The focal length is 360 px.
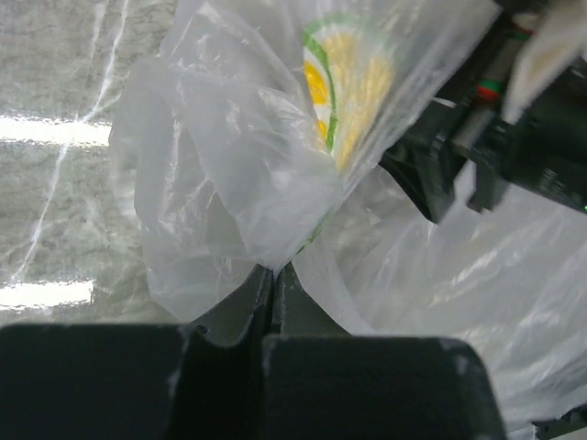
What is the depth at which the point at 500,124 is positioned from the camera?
137mm

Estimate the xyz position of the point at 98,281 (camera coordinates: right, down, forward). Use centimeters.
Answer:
(-12.5, 3.8, 23.0)

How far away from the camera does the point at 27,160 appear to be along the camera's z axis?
0.694 feet

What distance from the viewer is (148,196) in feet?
0.778

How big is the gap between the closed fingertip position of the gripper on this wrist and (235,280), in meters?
0.110

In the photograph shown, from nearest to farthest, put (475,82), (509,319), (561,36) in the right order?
(561,36) < (475,82) < (509,319)

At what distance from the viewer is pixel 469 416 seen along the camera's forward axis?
31 millimetres

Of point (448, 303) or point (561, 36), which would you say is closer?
point (561, 36)

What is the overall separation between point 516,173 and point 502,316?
0.266 m

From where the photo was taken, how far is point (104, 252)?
230 millimetres

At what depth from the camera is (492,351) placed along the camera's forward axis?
36.6cm

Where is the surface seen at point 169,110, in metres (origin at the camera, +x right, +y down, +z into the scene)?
(-0.080, -0.073, 0.233)

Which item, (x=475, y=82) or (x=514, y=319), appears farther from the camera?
(x=514, y=319)

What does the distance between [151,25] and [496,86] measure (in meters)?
0.208

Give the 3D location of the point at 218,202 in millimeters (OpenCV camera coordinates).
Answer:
(-49, -13, 240)

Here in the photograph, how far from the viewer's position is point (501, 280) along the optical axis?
1.183 feet

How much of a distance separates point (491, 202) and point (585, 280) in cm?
30.9

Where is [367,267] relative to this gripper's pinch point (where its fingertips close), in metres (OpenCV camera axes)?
(0.070, 0.020, 0.156)

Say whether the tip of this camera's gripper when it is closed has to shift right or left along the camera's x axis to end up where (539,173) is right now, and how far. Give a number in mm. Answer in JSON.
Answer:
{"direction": "right", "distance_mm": 111}

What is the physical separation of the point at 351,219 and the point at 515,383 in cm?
27.3

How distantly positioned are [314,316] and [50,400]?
0.212 feet

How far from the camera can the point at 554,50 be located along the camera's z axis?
11.9 centimetres

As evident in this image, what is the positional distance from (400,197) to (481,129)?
0.173m

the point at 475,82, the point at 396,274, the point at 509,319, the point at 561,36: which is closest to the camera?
the point at 561,36

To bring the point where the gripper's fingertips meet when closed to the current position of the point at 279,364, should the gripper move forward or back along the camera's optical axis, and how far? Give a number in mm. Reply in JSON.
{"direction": "back", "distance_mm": 116}

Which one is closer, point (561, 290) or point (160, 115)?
point (160, 115)

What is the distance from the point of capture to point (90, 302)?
23.0 cm
